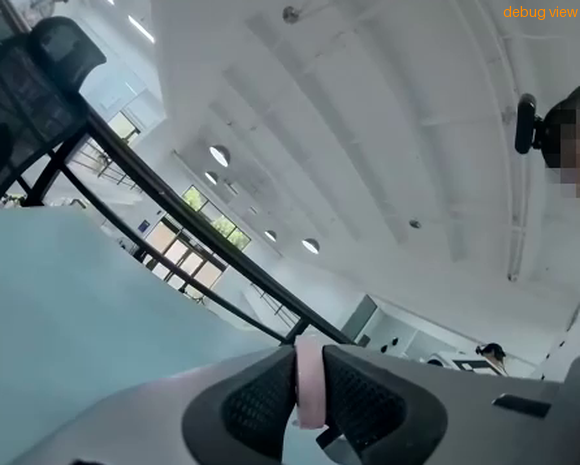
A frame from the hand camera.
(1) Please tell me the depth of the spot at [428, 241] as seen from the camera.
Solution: 3.57 m
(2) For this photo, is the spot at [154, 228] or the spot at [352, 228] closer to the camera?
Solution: The spot at [352, 228]
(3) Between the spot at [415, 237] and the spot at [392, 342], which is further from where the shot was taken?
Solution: The spot at [392, 342]
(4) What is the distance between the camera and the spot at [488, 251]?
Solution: 2.46 m
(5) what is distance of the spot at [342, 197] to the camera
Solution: 4.57 m
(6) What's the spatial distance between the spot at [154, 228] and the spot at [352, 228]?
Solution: 6.64 m
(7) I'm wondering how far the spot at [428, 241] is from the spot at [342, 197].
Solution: 2.18 m
